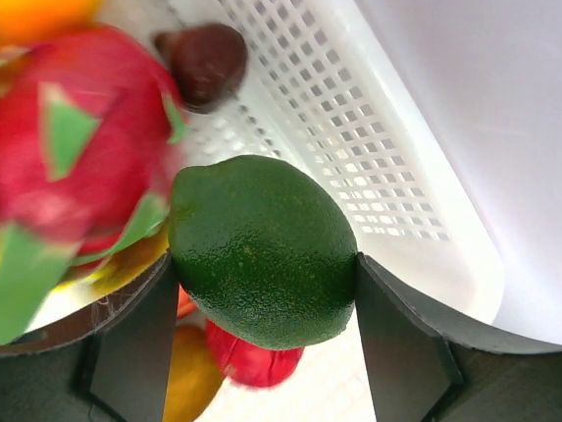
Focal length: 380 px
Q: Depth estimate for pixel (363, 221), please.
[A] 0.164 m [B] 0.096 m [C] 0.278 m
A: [C] 0.278 m
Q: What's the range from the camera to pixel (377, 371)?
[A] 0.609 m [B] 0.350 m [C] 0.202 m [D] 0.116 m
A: [D] 0.116 m
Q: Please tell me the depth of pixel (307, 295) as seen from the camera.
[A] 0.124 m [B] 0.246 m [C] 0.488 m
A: [A] 0.124 m
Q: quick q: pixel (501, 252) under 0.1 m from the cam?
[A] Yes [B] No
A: [B] No
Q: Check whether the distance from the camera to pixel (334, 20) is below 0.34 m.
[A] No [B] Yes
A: [B] Yes
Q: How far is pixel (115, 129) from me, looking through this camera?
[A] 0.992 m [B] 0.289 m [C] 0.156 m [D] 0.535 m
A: [C] 0.156 m
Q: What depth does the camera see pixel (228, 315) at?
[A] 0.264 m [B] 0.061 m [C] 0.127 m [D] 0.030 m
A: [C] 0.127 m
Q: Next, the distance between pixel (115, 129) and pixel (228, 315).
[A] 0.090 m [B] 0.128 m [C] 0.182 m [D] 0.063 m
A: [A] 0.090 m
